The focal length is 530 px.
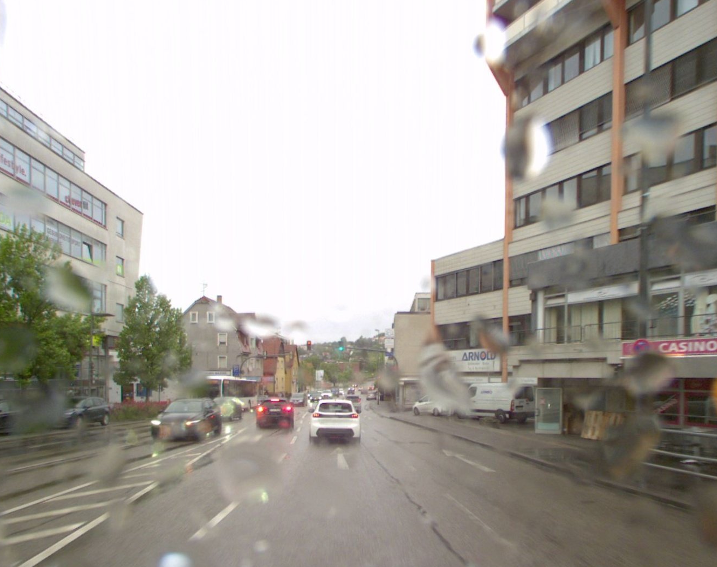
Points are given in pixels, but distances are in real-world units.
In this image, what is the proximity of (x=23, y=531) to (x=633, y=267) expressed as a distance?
21.6m

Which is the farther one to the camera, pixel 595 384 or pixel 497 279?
pixel 497 279

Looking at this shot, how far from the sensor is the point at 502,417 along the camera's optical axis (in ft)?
97.0

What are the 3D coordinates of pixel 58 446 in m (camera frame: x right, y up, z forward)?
(-14.16, -7.48, 23.59)

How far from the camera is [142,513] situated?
6.30 meters

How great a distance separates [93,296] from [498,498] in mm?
44203

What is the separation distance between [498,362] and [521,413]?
5.23 meters

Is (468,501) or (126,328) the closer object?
(468,501)

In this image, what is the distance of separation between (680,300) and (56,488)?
67.2ft

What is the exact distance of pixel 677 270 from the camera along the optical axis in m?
21.2

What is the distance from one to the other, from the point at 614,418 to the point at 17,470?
20.9 m

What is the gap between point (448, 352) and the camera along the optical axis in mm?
38458

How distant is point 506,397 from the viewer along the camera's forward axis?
29617mm

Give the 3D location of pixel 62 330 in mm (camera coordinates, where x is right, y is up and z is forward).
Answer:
(-17003, -2711, 29991)

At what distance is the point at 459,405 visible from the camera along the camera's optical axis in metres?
32.4

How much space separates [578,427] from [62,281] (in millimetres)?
29431

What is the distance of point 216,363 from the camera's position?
66458mm

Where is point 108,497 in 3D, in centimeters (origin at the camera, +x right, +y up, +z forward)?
(-372, -311, 732)

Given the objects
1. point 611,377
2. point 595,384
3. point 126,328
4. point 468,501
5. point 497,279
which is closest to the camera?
point 468,501

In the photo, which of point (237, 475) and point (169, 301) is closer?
point (237, 475)

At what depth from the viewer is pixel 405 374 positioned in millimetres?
60133

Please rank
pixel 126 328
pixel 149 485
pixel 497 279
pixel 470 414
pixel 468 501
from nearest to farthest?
pixel 468 501, pixel 149 485, pixel 470 414, pixel 497 279, pixel 126 328

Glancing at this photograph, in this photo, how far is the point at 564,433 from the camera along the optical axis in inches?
908
